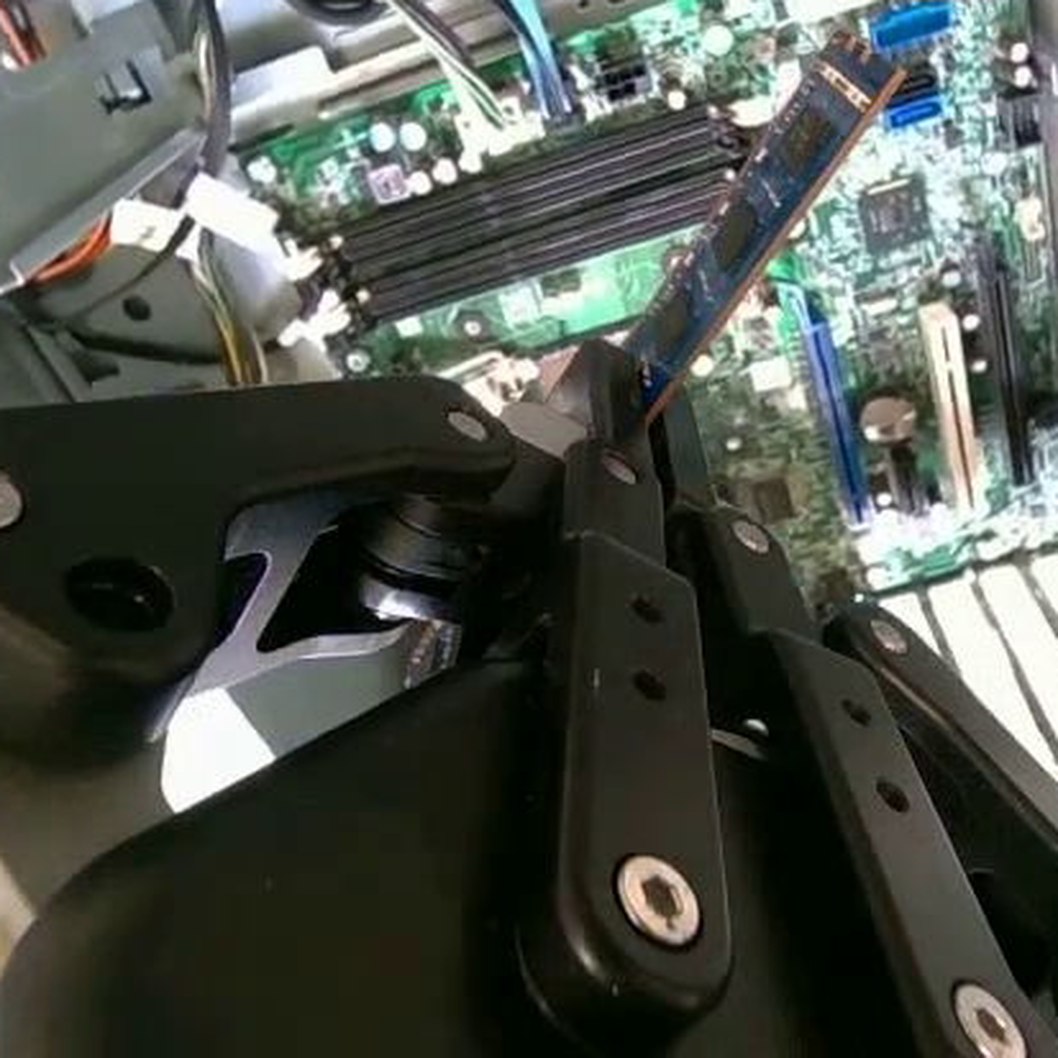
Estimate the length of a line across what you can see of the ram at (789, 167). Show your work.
Actual span: about 5.3 cm
Opposite edges: (643, 374), (871, 52)
Span in pixels = sqrt((871 - 643)^2 + (374 - 52)^2) = 395 px
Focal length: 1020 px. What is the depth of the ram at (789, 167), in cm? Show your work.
Distance = focal length * actual span / span in pixels = 1020 * 5.3 / 395 = 13.7 cm
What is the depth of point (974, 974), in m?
0.067
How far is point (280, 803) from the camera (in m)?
0.064
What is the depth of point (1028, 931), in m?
0.089
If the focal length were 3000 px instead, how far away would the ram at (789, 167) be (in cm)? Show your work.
Distance = focal length * actual span / span in pixels = 3000 * 5.3 / 395 = 40.3 cm
